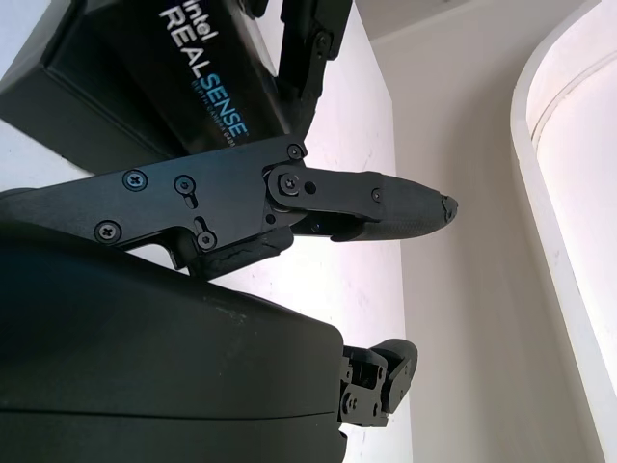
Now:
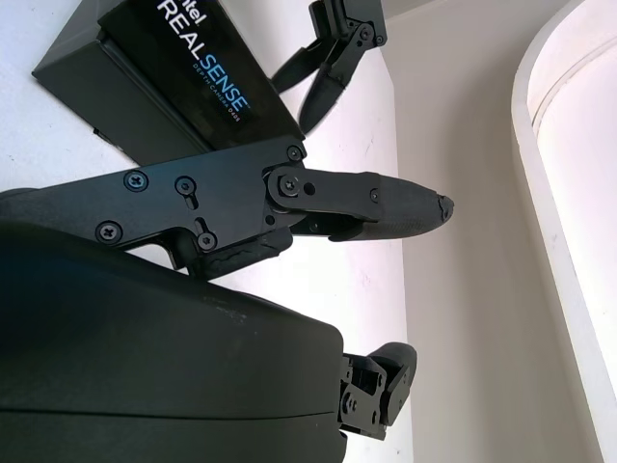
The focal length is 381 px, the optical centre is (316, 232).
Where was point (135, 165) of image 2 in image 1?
hidden
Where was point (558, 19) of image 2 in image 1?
[556, 34]
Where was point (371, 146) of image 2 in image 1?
[369, 161]
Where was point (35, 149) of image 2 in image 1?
out of view
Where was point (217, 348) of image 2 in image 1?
on the gripper
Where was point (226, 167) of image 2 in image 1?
on the gripper
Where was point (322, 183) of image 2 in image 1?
on the gripper
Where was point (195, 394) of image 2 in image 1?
on the gripper
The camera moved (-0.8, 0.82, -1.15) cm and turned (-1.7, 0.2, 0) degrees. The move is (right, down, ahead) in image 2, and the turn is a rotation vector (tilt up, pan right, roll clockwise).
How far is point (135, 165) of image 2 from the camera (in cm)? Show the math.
Match in image 1: hidden, so can't triangulate
Estimated depth ≈ 18.5 cm
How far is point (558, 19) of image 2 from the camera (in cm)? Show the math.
Match in image 1: (556, 34)
Lens distortion: small
With the camera's turn undone = (556, 34) rotated by (1.7, -0.2, 0) degrees = (558, 20)
Disparity in y = 20 - 19 = 1 px, too small to triangulate
Estimated depth ≈ 70.8 cm
